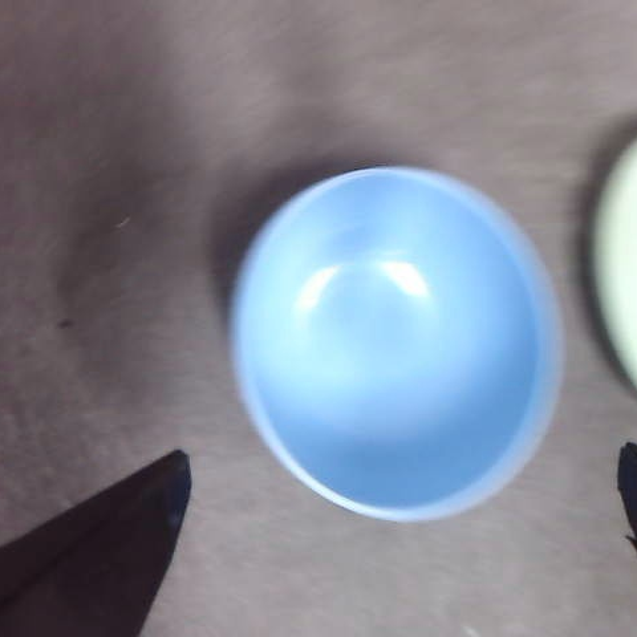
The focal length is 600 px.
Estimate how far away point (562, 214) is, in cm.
34.7
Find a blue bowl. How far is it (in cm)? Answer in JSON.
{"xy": [398, 335], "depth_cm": 28.9}
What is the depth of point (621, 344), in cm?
33.3
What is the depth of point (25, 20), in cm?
24.8
